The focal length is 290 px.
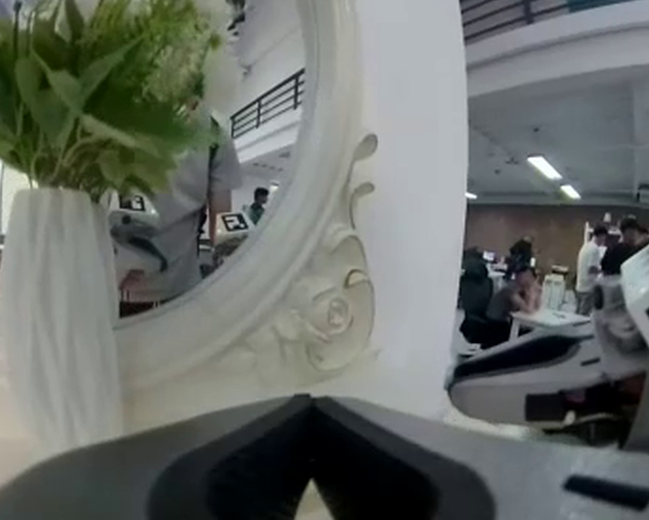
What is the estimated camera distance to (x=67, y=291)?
0.402 feet

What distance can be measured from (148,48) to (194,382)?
275 millimetres

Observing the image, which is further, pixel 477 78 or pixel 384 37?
pixel 477 78

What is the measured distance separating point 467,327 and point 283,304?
314.0 cm

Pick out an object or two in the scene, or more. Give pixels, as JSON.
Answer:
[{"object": "oval mirror", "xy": [260, 18]}]

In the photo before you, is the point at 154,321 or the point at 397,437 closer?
the point at 397,437

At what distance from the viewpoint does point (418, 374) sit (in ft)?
1.767

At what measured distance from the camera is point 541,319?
217.8cm

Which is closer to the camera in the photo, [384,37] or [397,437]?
[397,437]

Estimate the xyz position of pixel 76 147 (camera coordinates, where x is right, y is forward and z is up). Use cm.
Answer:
(-13.1, 11.6, 6.0)

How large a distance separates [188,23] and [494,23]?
358.1 centimetres

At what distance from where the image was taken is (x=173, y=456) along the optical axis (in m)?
0.058

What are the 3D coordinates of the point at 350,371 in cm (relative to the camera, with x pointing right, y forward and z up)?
(3.6, 38.2, -15.4)

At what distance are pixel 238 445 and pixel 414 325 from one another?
484 mm

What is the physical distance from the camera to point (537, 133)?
314.4 cm

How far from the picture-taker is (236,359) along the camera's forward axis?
0.281 meters

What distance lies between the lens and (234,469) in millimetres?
63

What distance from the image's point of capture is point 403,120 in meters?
0.427
